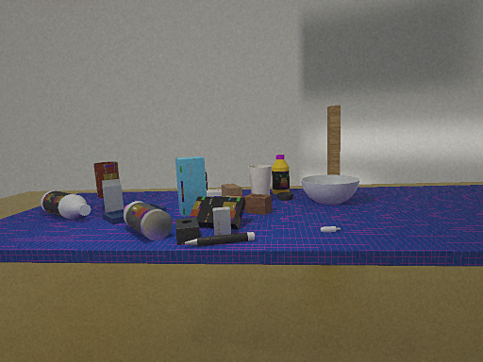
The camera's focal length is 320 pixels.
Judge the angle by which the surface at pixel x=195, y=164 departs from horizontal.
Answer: 90°
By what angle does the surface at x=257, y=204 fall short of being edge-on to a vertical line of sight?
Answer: 0°
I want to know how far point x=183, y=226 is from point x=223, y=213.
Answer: 8.8 cm
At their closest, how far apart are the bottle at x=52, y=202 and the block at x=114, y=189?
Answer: 4.5 cm
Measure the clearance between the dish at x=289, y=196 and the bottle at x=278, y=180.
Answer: 5.1 cm
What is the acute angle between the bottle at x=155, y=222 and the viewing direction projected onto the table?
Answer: 37°
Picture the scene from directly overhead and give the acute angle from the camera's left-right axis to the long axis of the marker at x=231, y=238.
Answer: 10°
